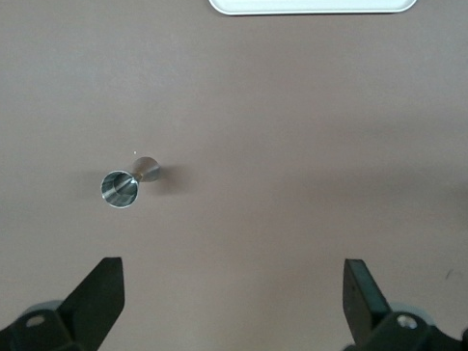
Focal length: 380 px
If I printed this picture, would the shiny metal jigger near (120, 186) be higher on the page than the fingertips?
Yes.
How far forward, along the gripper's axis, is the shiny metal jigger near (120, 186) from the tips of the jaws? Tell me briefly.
33.0 cm.
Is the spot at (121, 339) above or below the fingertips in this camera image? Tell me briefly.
In the camera image, the spot at (121, 339) is below the fingertips.
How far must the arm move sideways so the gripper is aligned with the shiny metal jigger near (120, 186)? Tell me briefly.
About 17.2 cm left.
